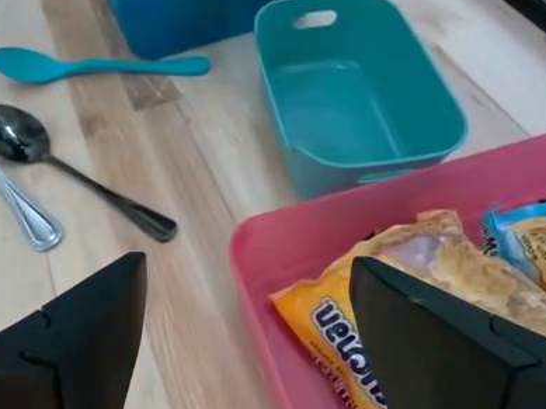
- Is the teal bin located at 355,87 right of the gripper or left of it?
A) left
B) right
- B
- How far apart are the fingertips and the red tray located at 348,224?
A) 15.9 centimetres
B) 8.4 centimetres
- A
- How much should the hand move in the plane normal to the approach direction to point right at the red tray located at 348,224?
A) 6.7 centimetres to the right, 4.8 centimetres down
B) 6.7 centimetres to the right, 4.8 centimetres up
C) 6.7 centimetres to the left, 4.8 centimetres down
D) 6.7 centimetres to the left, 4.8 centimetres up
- A
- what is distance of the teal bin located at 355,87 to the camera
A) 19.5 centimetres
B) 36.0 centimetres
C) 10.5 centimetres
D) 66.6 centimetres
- B
